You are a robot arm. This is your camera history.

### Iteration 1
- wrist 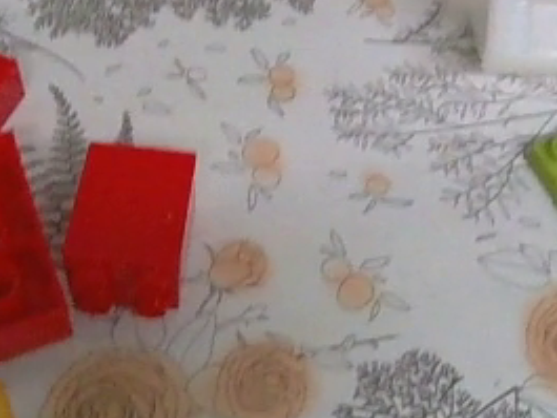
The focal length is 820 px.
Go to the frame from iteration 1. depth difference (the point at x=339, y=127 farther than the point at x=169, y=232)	6.3 centimetres
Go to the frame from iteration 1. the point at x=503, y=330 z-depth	27.0 centimetres

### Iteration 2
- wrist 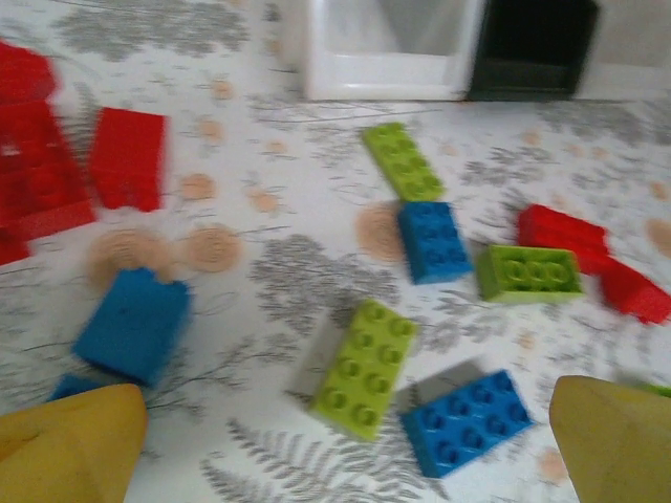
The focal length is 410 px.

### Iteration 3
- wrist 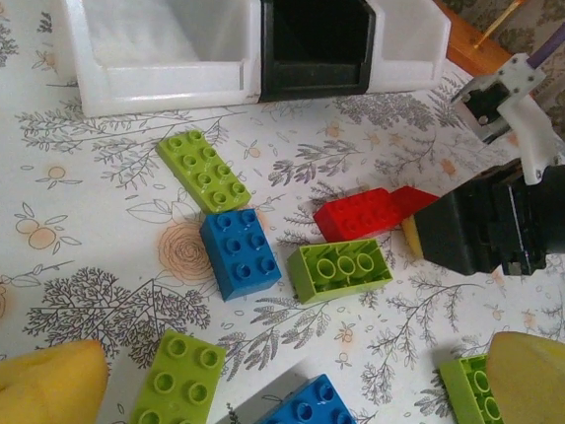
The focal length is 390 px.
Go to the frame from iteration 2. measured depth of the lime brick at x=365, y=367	19.8 centimetres
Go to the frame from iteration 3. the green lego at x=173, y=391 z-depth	17.1 centimetres

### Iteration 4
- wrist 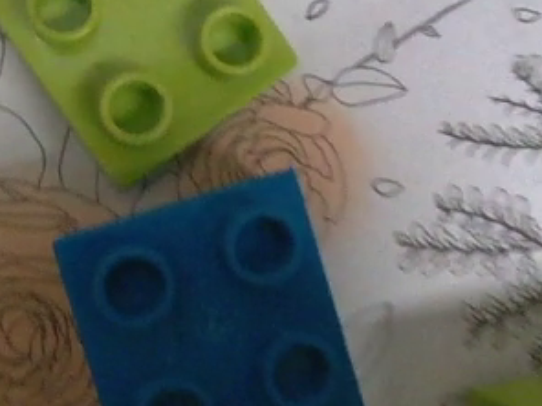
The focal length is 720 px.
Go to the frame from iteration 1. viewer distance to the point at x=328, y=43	32.7 centimetres
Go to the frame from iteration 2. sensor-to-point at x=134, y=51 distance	26.0 centimetres
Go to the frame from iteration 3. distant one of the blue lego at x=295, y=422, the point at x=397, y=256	the point at x=397, y=256
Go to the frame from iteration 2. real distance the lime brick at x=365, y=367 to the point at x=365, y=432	2.9 centimetres
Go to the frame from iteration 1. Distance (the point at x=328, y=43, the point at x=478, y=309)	12.3 centimetres
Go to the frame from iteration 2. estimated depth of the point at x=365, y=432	18.5 centimetres
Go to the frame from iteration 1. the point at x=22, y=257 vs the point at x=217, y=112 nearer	the point at x=22, y=257
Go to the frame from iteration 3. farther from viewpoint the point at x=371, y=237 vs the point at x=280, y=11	the point at x=280, y=11
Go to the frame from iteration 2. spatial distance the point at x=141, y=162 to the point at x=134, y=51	11.4 centimetres
